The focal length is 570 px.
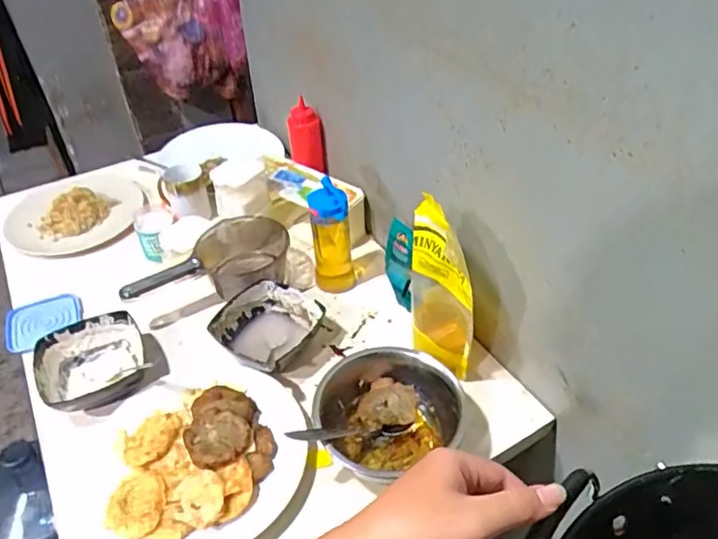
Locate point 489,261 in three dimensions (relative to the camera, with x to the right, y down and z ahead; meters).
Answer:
(0.175, -0.011, 0.767)

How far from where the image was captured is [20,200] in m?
1.127

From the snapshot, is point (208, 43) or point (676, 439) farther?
point (208, 43)

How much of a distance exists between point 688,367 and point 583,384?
15.6 centimetres

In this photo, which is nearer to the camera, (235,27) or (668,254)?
(668,254)

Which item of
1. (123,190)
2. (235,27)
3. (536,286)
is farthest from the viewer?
(235,27)

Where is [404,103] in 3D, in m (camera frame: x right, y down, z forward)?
(0.070, -0.256, 0.880)

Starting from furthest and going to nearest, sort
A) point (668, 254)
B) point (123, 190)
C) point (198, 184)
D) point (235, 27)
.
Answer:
point (235, 27) > point (123, 190) > point (198, 184) > point (668, 254)

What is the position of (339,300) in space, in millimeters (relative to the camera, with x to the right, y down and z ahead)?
(-33, 52, 958)

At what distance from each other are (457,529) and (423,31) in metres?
0.641

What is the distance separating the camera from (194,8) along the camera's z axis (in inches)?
76.59

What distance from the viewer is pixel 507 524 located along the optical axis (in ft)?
1.083

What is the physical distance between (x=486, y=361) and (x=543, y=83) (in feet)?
1.365

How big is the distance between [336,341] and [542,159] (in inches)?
16.45

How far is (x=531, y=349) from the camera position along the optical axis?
75.6 cm

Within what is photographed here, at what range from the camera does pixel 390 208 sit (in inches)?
38.15

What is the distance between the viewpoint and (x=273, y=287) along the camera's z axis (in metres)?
0.883

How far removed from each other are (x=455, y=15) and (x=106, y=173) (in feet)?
2.687

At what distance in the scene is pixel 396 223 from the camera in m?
0.873

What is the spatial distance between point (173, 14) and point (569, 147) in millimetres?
1678

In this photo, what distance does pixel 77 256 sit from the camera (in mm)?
1039

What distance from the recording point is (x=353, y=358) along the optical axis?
2.497 ft

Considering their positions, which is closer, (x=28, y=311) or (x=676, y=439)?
(x=676, y=439)
